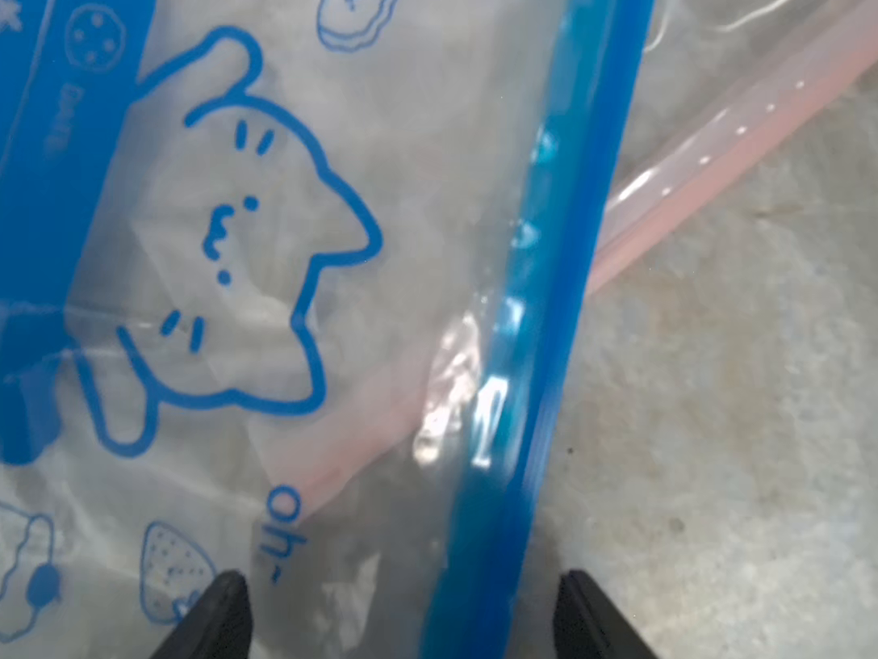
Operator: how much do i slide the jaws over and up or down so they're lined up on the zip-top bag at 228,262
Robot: 0.034 metres to the left / 0.045 metres up
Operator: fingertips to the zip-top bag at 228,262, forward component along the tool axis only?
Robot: around 0.032 metres
